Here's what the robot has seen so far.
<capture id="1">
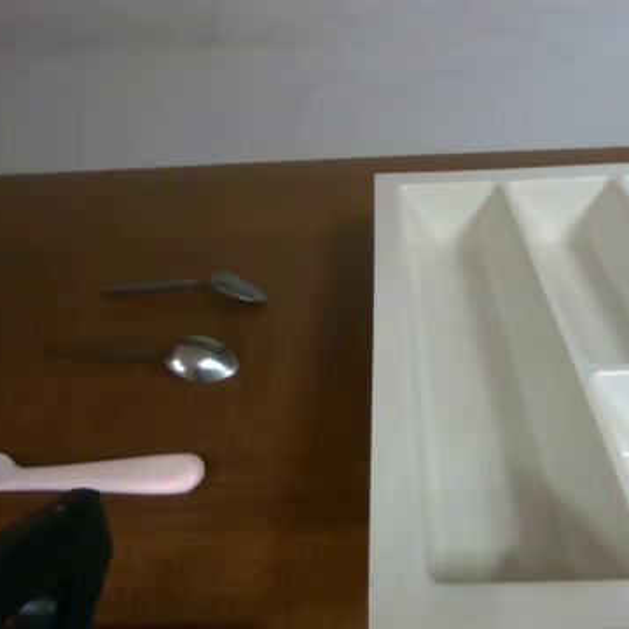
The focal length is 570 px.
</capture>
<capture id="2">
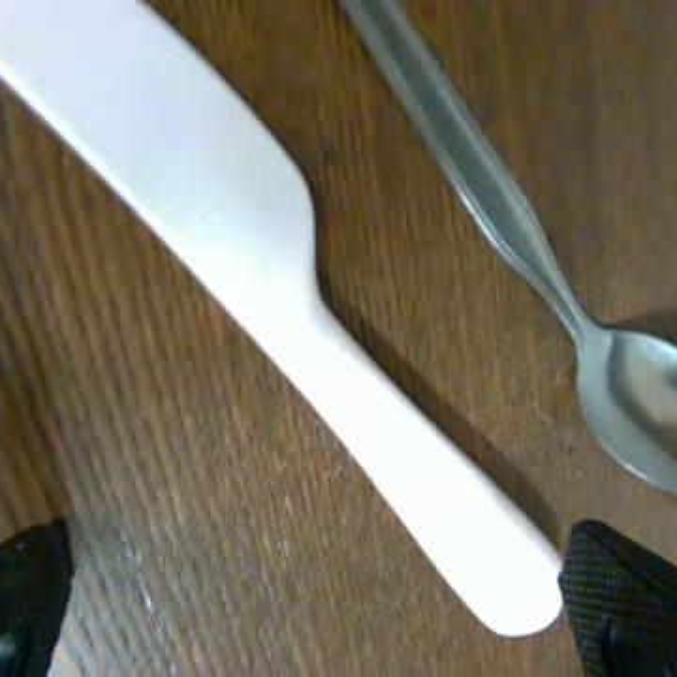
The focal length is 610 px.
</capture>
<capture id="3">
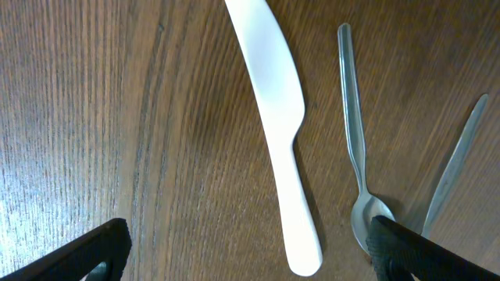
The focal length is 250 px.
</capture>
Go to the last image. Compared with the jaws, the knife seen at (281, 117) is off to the right.
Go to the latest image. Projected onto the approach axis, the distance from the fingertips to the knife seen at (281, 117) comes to 5.0 centimeters.
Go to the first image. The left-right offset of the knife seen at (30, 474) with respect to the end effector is 17.3 centimeters to the left.
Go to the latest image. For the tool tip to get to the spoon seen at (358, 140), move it 6.1 centimeters to the right, 1.0 centimeters up and 5.7 centimeters forward.
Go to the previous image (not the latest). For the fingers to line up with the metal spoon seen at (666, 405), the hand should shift 7.5 centimeters to the right.
